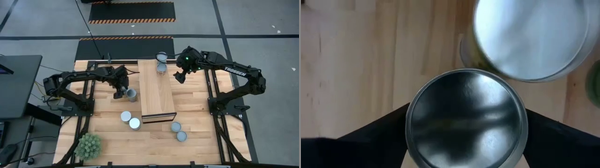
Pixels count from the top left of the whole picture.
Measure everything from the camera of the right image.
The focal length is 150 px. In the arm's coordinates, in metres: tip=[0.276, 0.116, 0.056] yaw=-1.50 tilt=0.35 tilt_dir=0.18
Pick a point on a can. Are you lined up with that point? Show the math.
Can: at (467, 118)
Where the gripper would land: (465, 111)
Error right in the image ≈ 0.000 m
Error up in the image ≈ 0.000 m
Image right, in the arm's axes = (cos(yaw), sin(yaw)) = (cos(-1.50), sin(-1.50)) = (0.071, -0.997)
Image up, in the arm's axes = (-sin(yaw), cos(yaw)) = (0.997, 0.071)
Move = error right · image right + error up · image up = 0.000 · (0.071, -0.997) + 0.000 · (0.997, 0.071) = (0.000, 0.000) m
Goal = tip + move = (0.276, 0.116) + (0.000, 0.000) = (0.276, 0.116) m
Distance to move = √(0.000² + 0.000²) = 0.000 m
Lined up (within 0.02 m)? 0.000 < 0.02, so yes
